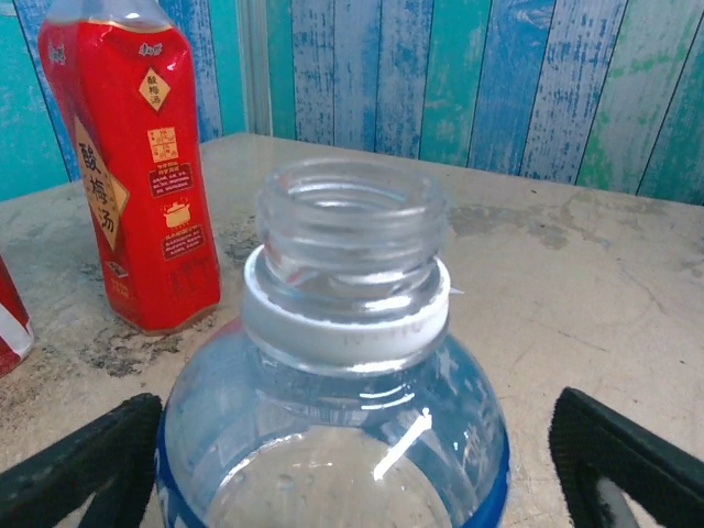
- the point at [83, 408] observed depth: 21.8 cm
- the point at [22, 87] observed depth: 46.1 cm
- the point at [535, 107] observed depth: 61.1 cm
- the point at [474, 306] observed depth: 31.4 cm
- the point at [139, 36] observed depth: 20.1 cm
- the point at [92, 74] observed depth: 19.4 cm
